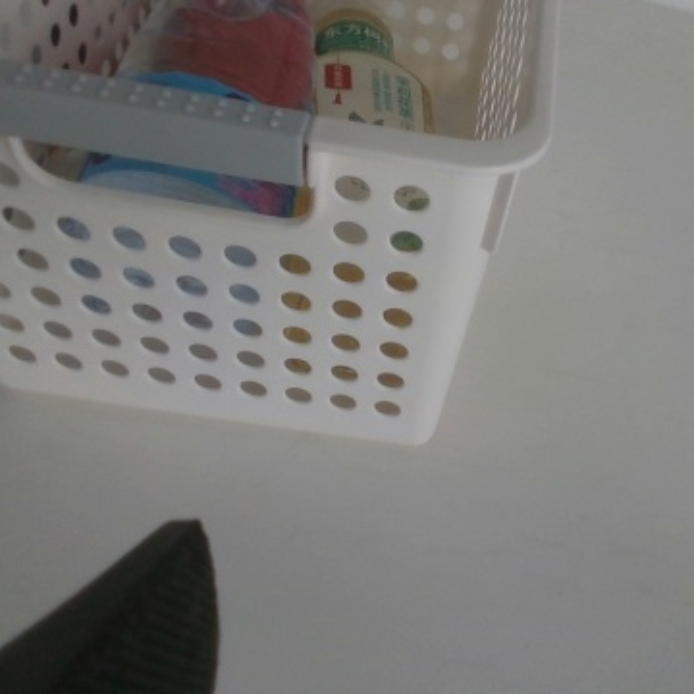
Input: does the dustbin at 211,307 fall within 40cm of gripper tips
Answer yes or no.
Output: yes
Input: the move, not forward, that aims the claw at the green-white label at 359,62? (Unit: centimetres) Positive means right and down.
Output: -4.5, -5.3
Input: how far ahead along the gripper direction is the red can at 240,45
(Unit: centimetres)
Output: 22.0
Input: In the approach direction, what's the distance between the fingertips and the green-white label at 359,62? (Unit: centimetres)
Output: 27.9
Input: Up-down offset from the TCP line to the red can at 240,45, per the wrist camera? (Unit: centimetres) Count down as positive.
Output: -6.2
